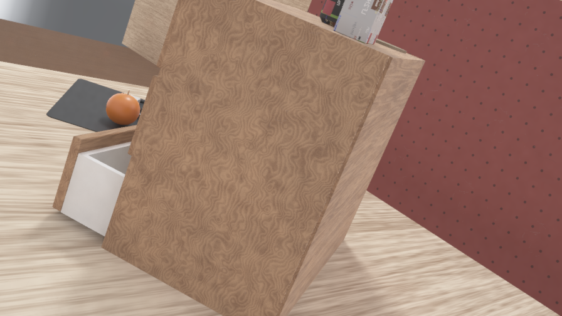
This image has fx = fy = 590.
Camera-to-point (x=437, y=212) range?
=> 1.46 m
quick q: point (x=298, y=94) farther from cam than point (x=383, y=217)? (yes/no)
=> no
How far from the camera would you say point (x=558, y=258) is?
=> 1.27 m
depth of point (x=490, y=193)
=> 1.38 m
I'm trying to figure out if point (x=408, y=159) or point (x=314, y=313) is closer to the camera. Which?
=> point (x=314, y=313)
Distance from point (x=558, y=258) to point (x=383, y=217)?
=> 0.39 m
